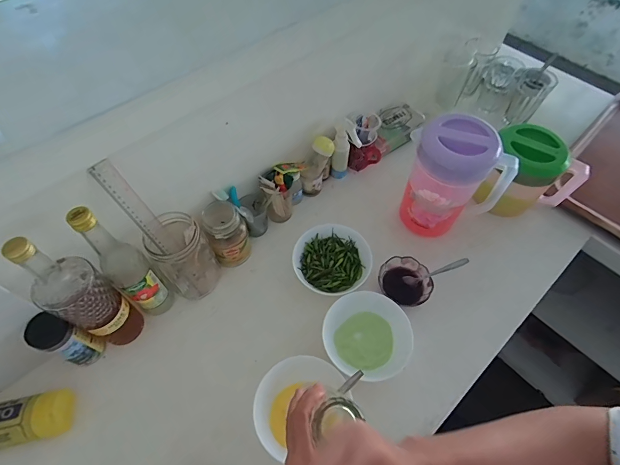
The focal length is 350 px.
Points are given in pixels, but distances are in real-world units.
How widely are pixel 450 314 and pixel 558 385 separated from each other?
85.2cm

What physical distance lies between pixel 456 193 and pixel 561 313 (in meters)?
0.676

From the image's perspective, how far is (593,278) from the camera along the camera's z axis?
3.369 feet

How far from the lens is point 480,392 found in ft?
4.172

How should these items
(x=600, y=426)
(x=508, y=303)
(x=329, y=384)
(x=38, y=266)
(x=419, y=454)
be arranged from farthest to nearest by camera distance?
(x=508, y=303) → (x=329, y=384) → (x=38, y=266) → (x=600, y=426) → (x=419, y=454)

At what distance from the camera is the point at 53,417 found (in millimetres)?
508

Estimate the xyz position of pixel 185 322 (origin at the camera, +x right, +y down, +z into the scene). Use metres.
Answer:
(-0.224, 0.162, 0.636)

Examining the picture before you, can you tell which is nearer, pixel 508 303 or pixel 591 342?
pixel 508 303

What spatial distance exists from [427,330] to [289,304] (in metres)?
0.260

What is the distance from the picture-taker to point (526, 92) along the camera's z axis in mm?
842

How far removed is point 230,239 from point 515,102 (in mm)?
761

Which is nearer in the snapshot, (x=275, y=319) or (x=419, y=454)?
(x=419, y=454)

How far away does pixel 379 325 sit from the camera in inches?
23.72

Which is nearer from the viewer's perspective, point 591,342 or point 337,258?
point 337,258

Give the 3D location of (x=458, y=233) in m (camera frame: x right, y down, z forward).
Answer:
(0.304, 0.002, 0.723)

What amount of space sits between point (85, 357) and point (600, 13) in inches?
113.45

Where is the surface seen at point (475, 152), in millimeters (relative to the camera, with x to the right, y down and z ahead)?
(266, -129, 570)

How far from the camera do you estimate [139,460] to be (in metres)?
0.520

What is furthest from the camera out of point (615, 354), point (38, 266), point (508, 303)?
point (615, 354)

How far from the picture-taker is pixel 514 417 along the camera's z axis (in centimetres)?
33.0

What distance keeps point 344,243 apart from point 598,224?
533 millimetres

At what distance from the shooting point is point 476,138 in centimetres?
56.9

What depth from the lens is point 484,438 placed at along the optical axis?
30.2 cm
